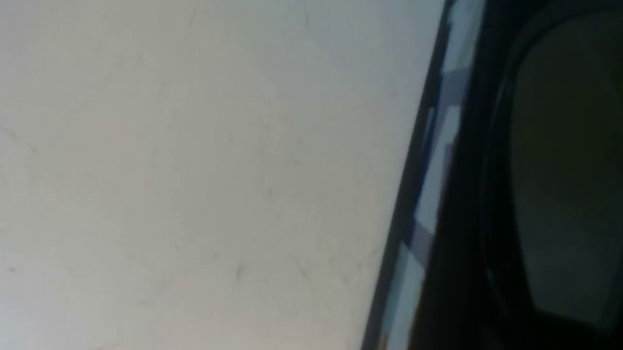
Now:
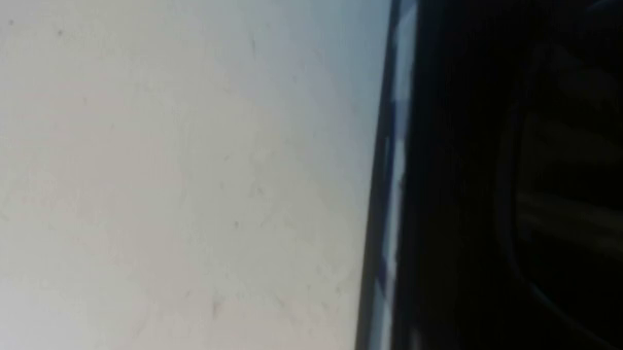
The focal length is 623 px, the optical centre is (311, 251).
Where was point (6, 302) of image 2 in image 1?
[39, 243]
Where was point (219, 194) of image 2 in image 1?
[258, 161]
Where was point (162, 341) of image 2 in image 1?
[186, 297]
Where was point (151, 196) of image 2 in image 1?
[192, 156]
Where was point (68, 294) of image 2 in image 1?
[101, 243]
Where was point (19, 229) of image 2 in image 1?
[60, 174]
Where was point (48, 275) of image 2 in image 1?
[84, 222]
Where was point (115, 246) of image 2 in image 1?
[152, 201]
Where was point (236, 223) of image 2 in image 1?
[270, 191]
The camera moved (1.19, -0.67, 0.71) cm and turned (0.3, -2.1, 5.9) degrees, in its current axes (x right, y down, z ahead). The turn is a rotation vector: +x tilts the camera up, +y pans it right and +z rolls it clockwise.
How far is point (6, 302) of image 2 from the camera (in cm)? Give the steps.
In image 1: (39, 243)
Lens distortion: small
Without the rotation = (39, 243) rotated by (-0.3, 2.1, -5.9) degrees = (66, 273)
Shift in x = 66 − 6 = 60 px
Pixels from centre = 66 − 311 = -245 px
Depth = (focal length × move right − pixels from centre × move ahead) / shift = (623 × 1.19 − (-245) × 0.71) / 60 = (741.37 − (-173.95)) / 60 = 915.32 / 60 = 15.3 cm
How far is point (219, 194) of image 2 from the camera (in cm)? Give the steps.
In image 1: (258, 161)
Lens distortion: small
Without the rotation = (258, 161) rotated by (-0.3, 2.1, -5.9) degrees = (272, 169)
Shift in x = 272 − 219 = 53 px
Pixels from centre = 272 − 311 = -39 px
Depth = (focal length × move right − pixels from centre × move ahead) / shift = (623 × 1.19 − (-39) × 0.71) / 53 = (741.37 − (-27.69)) / 53 = 769.06 / 53 = 14.5 cm
